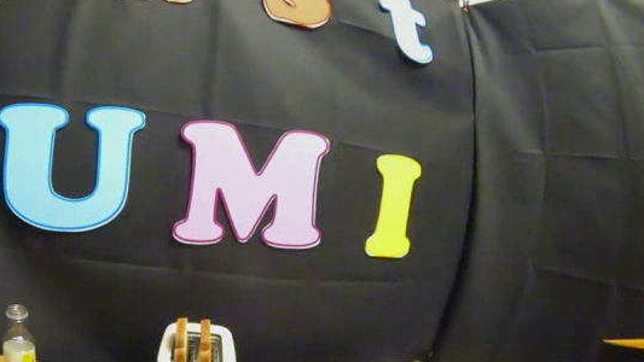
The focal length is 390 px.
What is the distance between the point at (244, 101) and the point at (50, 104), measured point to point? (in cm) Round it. 45 cm.
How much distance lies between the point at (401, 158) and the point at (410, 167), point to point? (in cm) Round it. 4 cm.
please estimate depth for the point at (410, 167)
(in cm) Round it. 108 cm.
